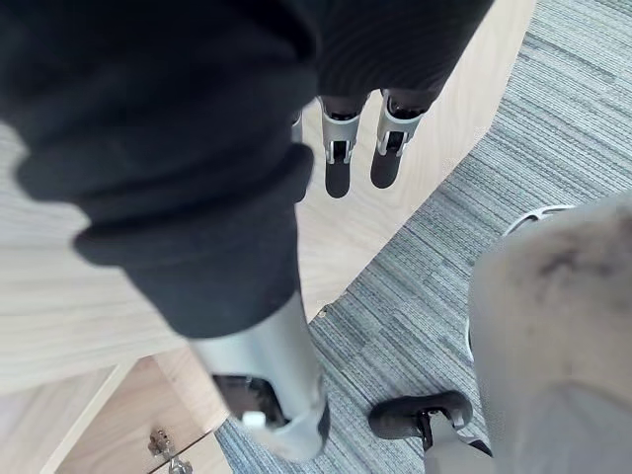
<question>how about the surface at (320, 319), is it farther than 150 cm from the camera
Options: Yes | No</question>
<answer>No</answer>
